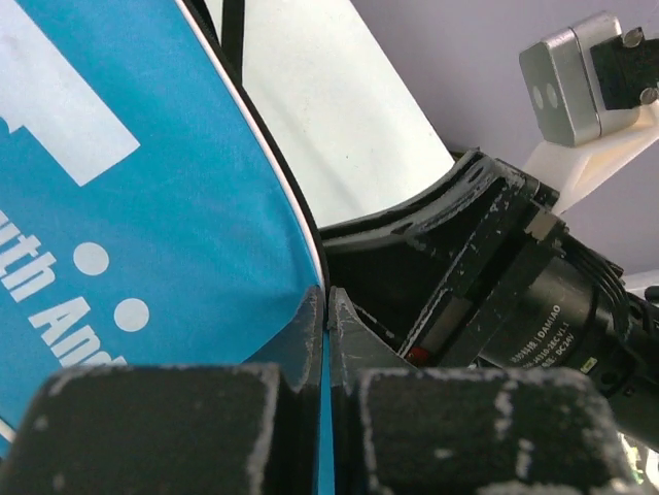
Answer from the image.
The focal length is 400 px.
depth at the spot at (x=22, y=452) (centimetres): 2.9
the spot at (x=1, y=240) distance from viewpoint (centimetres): 13.1
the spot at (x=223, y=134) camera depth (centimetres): 13.9
